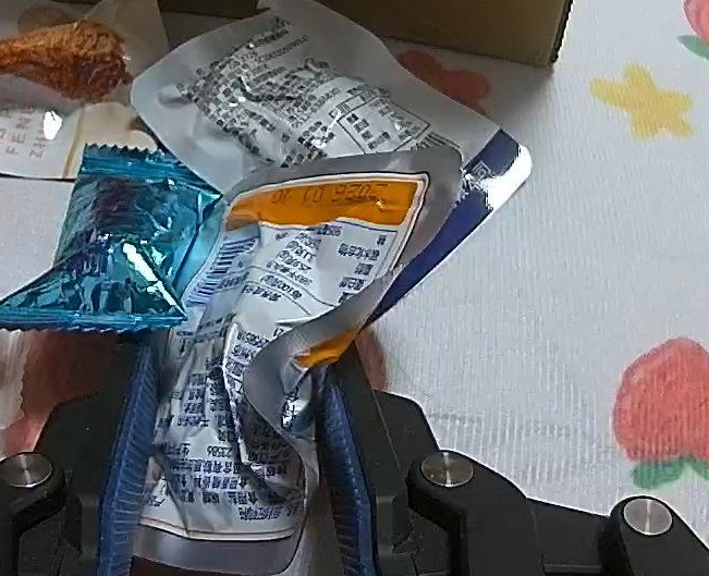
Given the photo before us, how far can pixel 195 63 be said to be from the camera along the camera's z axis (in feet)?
0.512

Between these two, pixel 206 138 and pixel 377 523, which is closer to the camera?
pixel 377 523

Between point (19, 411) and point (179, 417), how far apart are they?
45 mm

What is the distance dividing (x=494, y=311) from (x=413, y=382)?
0.078 feet

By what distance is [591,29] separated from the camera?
0.631 feet

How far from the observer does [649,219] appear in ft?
0.499

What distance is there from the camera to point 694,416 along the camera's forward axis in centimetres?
12.5

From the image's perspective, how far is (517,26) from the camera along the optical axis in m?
0.170

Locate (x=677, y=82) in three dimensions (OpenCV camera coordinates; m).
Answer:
(0.100, -0.057, 0.180)

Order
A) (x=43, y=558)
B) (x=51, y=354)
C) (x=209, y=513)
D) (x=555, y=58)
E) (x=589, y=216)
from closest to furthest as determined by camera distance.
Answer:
(x=43, y=558), (x=209, y=513), (x=51, y=354), (x=589, y=216), (x=555, y=58)

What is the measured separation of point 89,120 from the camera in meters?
0.163

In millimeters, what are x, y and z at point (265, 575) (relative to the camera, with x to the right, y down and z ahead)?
(-13, 50, 109)

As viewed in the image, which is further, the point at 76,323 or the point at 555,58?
the point at 555,58

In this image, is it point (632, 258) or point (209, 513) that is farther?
point (632, 258)

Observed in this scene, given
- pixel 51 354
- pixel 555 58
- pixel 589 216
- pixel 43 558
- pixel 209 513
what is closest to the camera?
pixel 43 558

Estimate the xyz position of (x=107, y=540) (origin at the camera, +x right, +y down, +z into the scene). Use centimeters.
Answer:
(-2.8, 3.1, 7.3)

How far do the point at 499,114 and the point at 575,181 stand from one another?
0.028 metres

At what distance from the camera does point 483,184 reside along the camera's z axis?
15.3 centimetres

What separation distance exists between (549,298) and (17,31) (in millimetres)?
159

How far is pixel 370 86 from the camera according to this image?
0.502ft

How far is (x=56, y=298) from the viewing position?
0.108 m

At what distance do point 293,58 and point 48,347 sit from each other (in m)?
0.088
